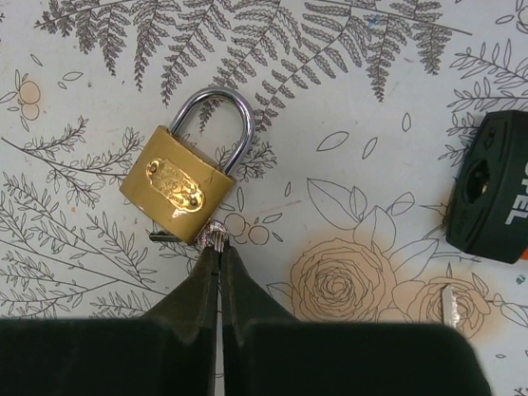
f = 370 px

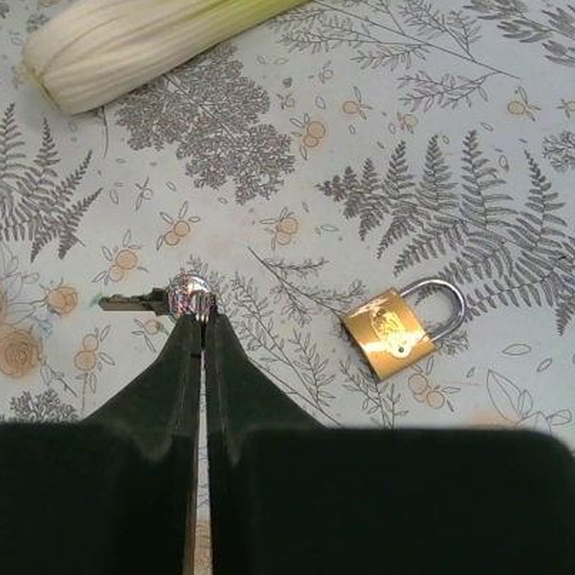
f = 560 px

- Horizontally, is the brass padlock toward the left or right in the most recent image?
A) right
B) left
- A
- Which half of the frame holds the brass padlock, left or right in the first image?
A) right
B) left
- B
